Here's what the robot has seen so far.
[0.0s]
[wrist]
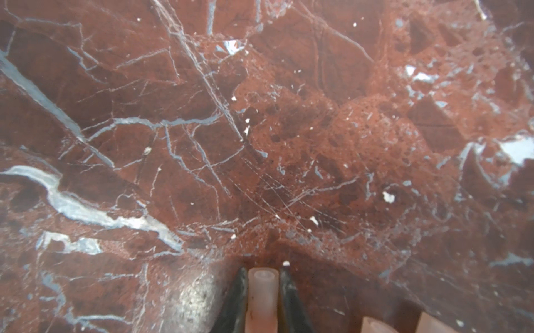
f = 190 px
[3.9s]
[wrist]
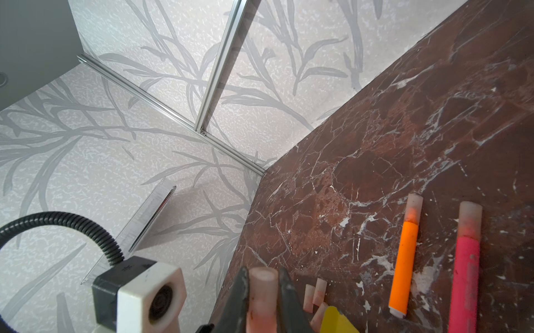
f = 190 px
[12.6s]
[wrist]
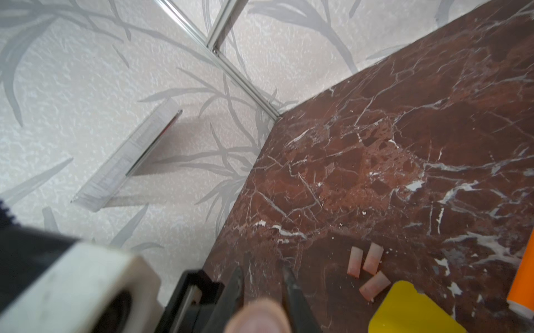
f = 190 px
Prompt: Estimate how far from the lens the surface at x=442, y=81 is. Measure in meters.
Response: ~0.328 metres.

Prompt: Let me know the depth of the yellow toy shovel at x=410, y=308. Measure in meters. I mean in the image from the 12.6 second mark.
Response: ~0.193 metres.

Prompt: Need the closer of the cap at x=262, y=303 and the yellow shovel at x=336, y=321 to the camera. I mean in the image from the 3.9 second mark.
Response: The cap.

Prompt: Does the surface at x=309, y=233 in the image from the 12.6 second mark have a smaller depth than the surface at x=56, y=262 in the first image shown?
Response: No.

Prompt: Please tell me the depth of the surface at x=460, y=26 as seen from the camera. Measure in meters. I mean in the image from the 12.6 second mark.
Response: ~0.364 metres.

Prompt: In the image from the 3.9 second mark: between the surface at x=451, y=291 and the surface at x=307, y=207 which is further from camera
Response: The surface at x=307, y=207.

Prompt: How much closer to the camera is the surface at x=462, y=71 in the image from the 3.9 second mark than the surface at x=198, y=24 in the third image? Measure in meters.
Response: 0.427 metres.

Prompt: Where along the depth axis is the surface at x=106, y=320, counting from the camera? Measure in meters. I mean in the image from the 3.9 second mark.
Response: ~0.114 metres.

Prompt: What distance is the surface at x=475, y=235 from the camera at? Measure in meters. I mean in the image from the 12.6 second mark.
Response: ~0.200 metres.

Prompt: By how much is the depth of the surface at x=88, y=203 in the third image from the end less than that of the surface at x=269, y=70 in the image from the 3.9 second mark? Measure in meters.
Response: 0.508 metres.

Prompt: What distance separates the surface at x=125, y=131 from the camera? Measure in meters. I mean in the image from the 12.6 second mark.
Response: ~0.599 metres.

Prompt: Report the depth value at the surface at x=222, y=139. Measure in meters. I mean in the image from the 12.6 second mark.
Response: ~0.773 metres.

